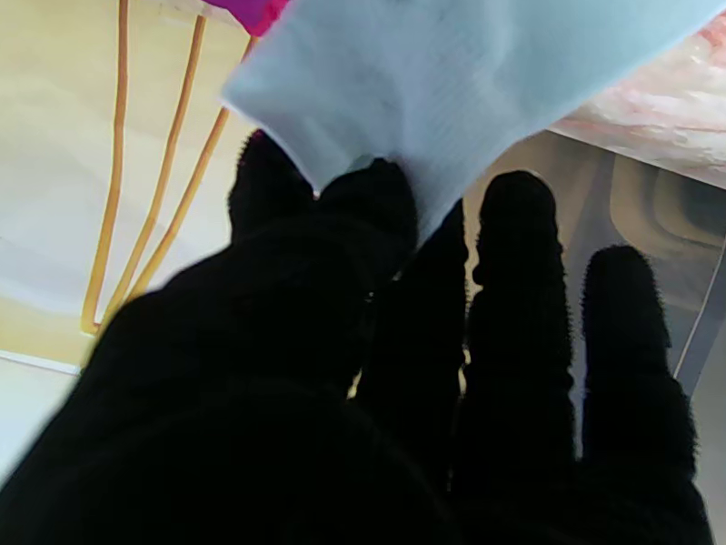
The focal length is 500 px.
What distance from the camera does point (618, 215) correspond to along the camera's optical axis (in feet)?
1.71

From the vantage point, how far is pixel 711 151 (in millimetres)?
409

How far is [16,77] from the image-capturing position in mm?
590

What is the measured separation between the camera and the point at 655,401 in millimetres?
116

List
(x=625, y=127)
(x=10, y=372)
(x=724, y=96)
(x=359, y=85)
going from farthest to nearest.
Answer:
(x=10, y=372), (x=625, y=127), (x=724, y=96), (x=359, y=85)

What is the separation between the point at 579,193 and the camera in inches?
20.68

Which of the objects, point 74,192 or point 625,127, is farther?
point 74,192

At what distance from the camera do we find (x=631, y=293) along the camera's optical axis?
5.02 inches

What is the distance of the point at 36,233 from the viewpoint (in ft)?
1.94

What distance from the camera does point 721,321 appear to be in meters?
0.51

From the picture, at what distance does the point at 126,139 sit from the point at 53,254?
0.16 metres

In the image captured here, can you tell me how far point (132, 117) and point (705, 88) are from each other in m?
0.58

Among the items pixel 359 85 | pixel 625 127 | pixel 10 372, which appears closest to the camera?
pixel 359 85

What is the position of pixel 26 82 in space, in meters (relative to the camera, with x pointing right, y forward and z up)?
(-0.398, 0.592, 0.225)

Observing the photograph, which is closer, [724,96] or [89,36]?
[724,96]

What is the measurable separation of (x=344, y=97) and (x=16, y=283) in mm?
613

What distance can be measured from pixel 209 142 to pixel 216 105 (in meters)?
0.04

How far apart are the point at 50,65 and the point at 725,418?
86.2 centimetres

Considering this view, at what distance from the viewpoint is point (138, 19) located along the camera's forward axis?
587mm

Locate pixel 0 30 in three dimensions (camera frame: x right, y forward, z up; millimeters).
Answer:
(-429, 589, 286)

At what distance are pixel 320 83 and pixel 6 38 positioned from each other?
0.67 metres

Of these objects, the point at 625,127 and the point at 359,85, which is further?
the point at 625,127

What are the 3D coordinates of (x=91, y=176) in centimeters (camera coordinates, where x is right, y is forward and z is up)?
(-32.5, 60.0, 11.5)
